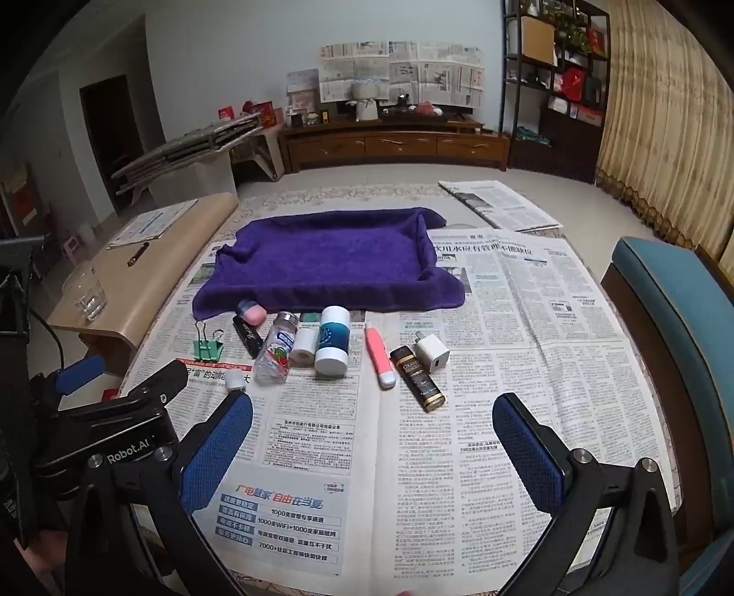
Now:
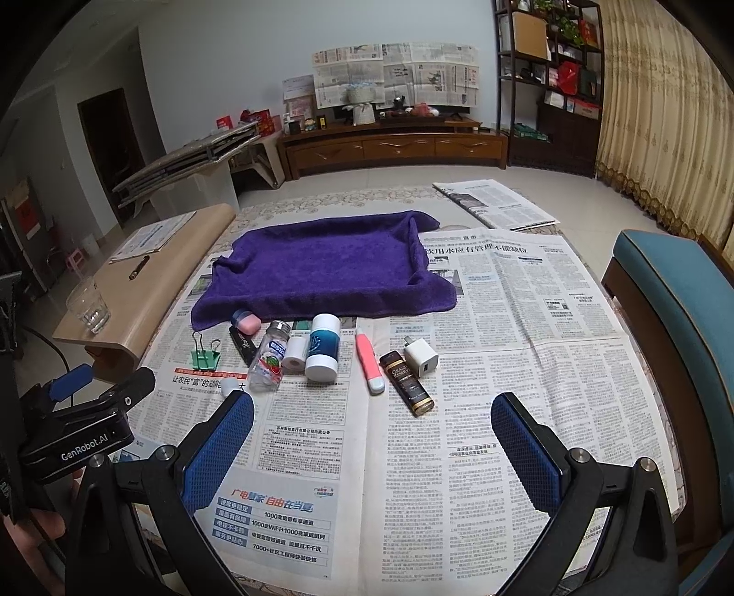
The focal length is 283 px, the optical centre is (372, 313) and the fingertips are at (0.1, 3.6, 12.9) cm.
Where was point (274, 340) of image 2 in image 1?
[281, 332]
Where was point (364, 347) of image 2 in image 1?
[375, 341]
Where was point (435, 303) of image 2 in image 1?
[444, 300]
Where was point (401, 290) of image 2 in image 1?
[411, 286]
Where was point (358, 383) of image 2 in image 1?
[369, 377]
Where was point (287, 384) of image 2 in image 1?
[294, 377]
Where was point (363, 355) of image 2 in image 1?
[373, 350]
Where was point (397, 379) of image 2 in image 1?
[409, 374]
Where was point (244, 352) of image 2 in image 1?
[249, 343]
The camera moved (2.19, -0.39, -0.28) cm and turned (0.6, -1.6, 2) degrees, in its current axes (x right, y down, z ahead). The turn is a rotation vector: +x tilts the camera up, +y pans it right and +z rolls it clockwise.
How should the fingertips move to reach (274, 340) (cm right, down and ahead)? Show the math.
Match in image 1: (281, 332)
Lens distortion: too large to triangulate
Depth: about 31.9 cm
Right of the camera: about -11.6 cm
Down from the camera: about 3.2 cm
Offset = (right, down, depth) - fingertips = (-11.6, 3.2, 31.9) - (0.1, 3.6, 12.9) = (-11.7, -0.4, 19.0) cm
If I closed now, would that point be between the fingertips? no
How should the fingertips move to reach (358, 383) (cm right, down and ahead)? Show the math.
Match in image 1: (369, 377)
Lens distortion: small
With the camera's turn undone = (369, 377) rotated by (-0.6, 1.6, -2) degrees = (379, 380)
Shift in x = 379 - 358 = 21 px
Pixels from centre = 379 - 372 = 7 px
Depth = (focal length * move right - pixels from centre * move ahead) / shift = (283 * 2.19 - 7 * (-0.28)) / 21 = (619.77 - (-1.96)) / 21 = 621.73 / 21 = 29.6 cm
Right of the camera: about -1.4 cm
Down from the camera: about 7.5 cm
Offset = (right, down, depth) - fingertips = (-1.4, 7.5, 29.6) - (0.1, 3.6, 12.9) = (-1.5, 3.9, 16.7) cm
If I closed now, would that point be between the fingertips? no
